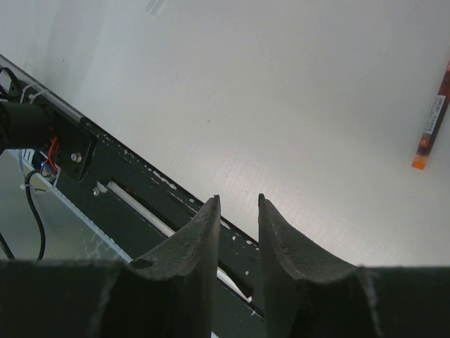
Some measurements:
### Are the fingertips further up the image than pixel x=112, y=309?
Yes.

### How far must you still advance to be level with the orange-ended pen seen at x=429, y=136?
About 0.087 m along the axis.

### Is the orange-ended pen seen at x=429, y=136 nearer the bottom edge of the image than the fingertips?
No.

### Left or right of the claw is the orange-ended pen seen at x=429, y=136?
Looks like right.

